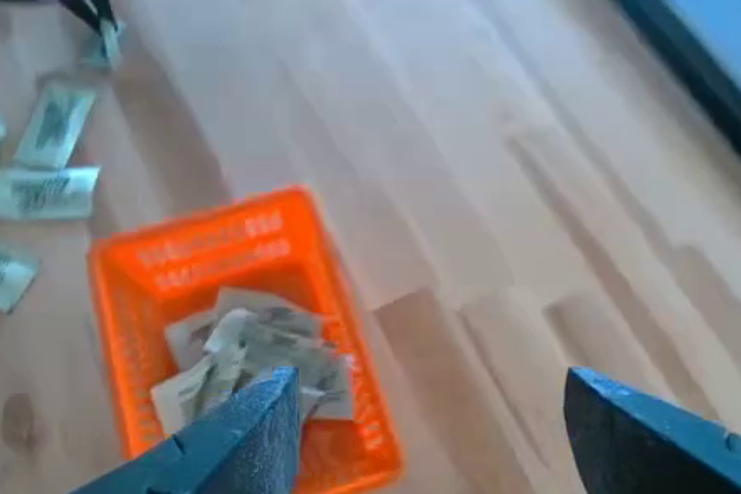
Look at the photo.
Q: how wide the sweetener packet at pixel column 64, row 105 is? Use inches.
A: 1.4 in.
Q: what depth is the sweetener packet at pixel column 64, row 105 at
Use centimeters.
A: 35.7 cm.
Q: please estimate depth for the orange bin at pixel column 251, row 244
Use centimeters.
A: 30.3 cm.
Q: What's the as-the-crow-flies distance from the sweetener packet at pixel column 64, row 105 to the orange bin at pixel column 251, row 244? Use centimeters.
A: 17.7 cm.
